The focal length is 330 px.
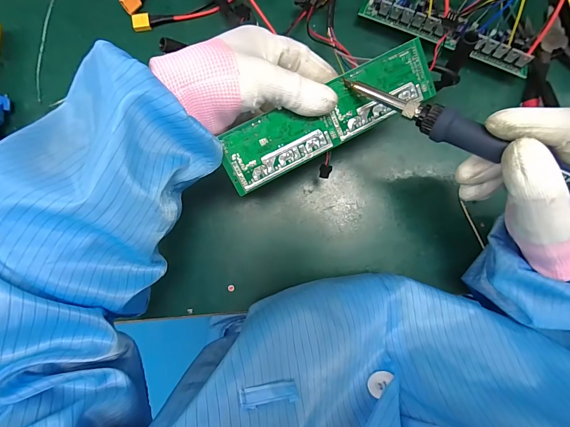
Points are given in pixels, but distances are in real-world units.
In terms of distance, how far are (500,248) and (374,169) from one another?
0.134m

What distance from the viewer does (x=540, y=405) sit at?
216 millimetres

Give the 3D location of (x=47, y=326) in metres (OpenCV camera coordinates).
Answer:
(-0.136, 0.065, 0.189)

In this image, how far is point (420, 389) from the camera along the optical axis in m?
0.227

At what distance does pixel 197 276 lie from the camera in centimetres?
33.8

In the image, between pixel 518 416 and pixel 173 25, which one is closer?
pixel 518 416

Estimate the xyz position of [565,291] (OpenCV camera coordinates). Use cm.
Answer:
(18.3, 5.1, 21.5)

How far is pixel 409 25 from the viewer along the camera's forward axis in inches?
12.68

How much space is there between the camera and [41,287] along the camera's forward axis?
18.8cm

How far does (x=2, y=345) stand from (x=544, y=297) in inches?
13.88

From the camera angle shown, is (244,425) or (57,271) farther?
(57,271)

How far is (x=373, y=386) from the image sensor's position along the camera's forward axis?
0.225 metres

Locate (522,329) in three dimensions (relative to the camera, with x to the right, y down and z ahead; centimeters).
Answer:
(19.0, 9.3, 26.3)

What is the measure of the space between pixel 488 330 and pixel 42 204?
317mm

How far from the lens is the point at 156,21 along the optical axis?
1.140 feet

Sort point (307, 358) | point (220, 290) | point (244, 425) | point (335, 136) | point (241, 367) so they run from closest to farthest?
1. point (244, 425)
2. point (241, 367)
3. point (307, 358)
4. point (335, 136)
5. point (220, 290)

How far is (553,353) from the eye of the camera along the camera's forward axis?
0.248 meters

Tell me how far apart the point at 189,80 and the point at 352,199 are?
200 mm

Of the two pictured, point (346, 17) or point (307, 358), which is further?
point (346, 17)

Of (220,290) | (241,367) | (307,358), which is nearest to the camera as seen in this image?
(241,367)

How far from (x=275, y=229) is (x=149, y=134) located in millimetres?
177

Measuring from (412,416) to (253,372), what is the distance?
0.103 metres

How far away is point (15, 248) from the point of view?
7.11 inches
